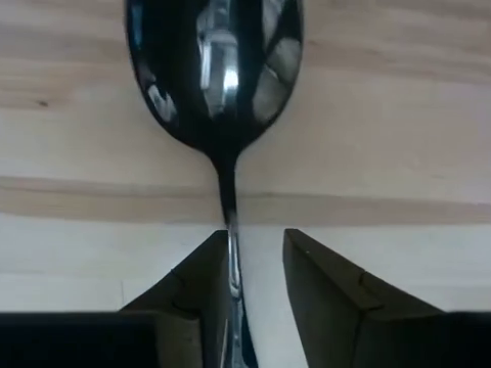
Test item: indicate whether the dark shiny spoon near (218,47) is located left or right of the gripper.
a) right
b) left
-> b
